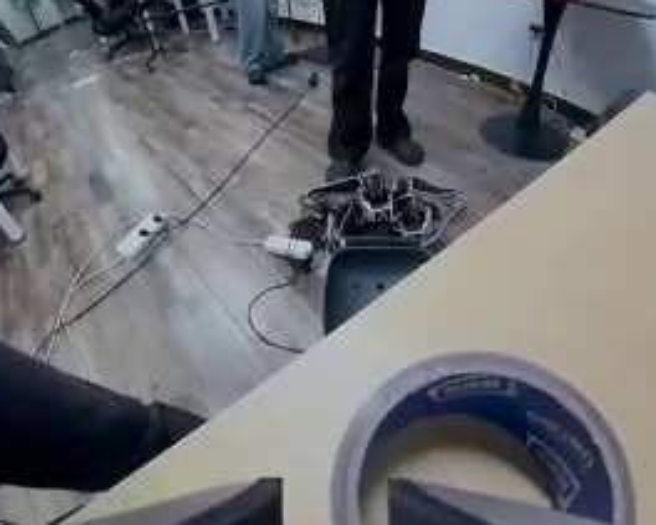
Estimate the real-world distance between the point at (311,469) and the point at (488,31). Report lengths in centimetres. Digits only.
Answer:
235.3
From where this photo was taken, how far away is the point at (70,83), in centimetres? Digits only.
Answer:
299.7
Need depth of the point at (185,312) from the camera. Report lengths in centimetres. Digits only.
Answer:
113.6
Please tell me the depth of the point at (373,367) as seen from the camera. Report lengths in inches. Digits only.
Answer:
6.5
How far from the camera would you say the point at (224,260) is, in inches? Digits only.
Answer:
50.2
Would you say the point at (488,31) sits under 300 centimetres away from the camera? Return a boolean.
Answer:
true
